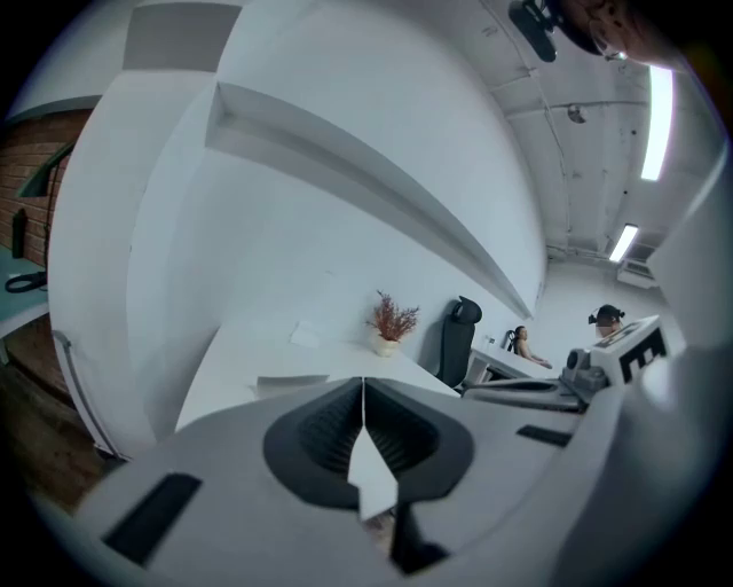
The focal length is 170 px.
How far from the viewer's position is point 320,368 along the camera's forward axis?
0.488 meters

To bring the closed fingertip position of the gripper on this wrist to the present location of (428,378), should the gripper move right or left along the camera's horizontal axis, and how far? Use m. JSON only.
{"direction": "right", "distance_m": 0.243}

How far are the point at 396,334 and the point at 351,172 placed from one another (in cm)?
68.1

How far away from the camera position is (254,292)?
52.7 cm

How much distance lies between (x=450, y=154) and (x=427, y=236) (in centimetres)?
42.8

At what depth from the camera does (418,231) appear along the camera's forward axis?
2.714 feet

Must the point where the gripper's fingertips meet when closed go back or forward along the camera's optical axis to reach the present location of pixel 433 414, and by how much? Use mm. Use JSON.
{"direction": "back", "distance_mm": 55}

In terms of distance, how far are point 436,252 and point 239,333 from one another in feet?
3.288

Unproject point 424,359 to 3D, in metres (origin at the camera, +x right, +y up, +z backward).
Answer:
(0.396, -0.451, -1.105)

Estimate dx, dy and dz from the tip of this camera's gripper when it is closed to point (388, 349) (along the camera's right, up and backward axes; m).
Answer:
(0.087, -0.182, -0.597)

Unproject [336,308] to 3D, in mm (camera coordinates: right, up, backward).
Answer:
(-123, -63, -693)

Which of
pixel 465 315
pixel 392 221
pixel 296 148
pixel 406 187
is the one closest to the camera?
pixel 296 148

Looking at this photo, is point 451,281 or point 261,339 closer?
point 261,339

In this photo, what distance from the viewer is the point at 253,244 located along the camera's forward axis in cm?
49.3

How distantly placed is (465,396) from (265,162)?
0.743 metres

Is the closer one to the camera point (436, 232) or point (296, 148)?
point (296, 148)

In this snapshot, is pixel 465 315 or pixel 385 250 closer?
pixel 385 250

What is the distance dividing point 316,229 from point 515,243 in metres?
1.733

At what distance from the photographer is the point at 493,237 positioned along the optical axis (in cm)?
98.1

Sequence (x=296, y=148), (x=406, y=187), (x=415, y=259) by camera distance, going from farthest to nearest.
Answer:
(x=415, y=259), (x=406, y=187), (x=296, y=148)

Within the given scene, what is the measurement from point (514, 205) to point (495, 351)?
59.42 inches

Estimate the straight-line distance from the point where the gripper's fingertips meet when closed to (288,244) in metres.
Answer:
0.563

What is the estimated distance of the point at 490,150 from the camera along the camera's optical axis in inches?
32.66

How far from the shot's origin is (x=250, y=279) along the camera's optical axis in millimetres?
511

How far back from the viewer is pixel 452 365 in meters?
1.020

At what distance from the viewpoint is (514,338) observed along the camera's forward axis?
6.986 feet

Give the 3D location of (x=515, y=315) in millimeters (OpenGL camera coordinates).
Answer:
(2480, -371, -2328)
